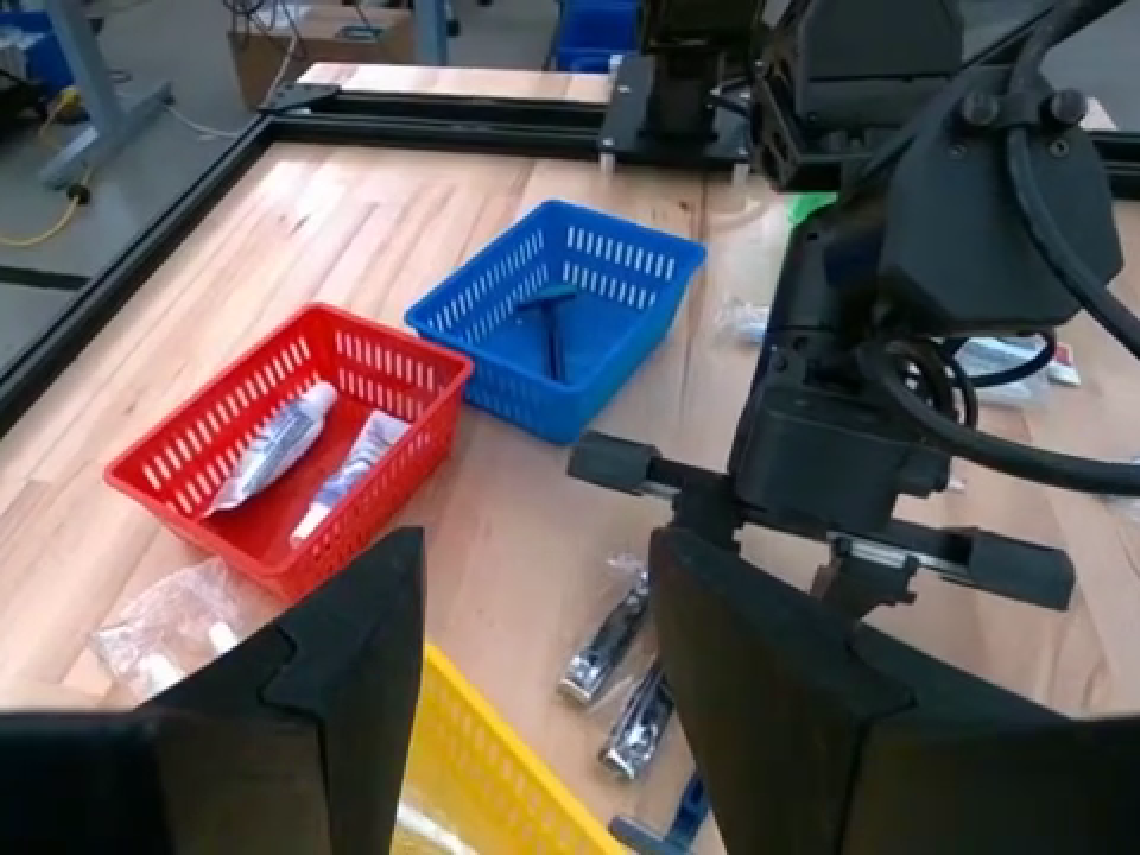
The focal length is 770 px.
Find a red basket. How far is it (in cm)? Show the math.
Pixel: (400, 376)
Edge pixels: (193, 542), (433, 344)
Apparent span = sqrt((433 - 193)^2 + (542 - 344)^2) = 311 px
Actual span: about 15.2 cm
Depth = focal length * actual span / apparent span = 770 * 15.2 / 311 = 37.6 cm
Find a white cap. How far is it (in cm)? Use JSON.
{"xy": [319, 395], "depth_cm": 42.7}
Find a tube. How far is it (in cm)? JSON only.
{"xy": [288, 435], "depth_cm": 40.3}
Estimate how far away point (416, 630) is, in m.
0.096
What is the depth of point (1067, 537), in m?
0.361
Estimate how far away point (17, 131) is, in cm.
271.1
